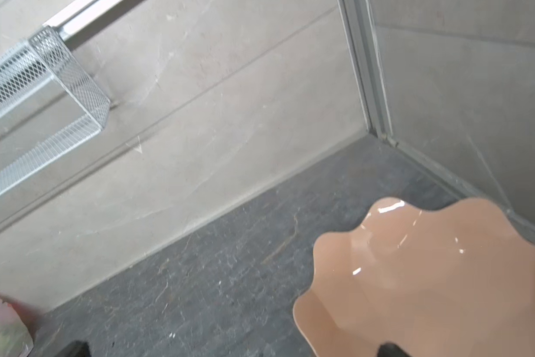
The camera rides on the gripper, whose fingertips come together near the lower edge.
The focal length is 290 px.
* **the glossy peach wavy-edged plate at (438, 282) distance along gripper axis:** 18.9 cm.
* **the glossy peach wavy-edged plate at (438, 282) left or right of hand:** Right.
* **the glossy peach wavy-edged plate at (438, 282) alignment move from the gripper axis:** Right 23.9 cm and down 15.4 cm.
